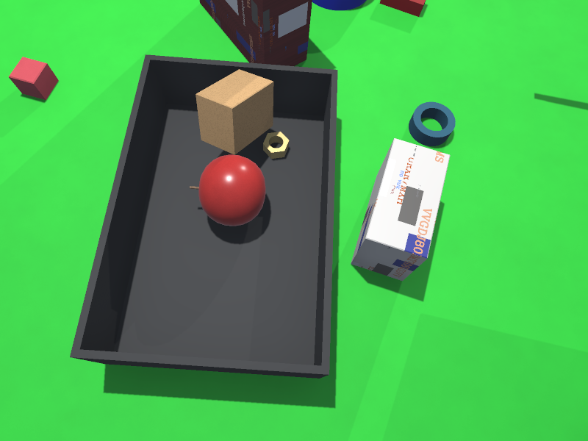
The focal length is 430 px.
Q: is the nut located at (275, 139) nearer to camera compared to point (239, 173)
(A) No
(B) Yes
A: A
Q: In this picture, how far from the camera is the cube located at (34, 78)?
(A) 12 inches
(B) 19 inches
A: B
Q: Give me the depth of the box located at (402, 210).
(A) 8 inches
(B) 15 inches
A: B
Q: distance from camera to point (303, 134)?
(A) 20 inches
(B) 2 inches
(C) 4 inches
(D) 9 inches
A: A
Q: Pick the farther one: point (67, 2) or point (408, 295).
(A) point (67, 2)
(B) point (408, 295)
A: A
